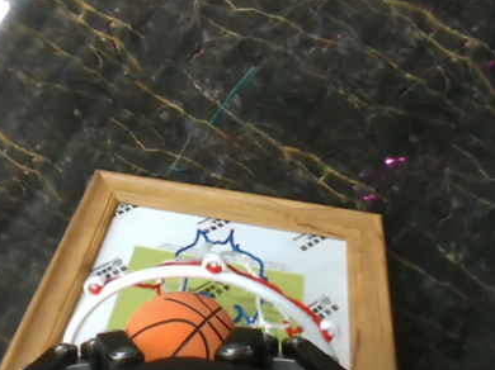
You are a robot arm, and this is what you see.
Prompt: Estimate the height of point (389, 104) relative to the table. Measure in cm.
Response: About 0.0 cm

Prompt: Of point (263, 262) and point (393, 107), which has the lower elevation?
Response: Point (393, 107)

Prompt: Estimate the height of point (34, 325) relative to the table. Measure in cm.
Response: About 14.6 cm

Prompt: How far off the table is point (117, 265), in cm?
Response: About 8.2 cm

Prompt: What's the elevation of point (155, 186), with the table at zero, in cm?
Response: About 1.6 cm

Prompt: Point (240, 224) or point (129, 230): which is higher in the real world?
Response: Point (129, 230)

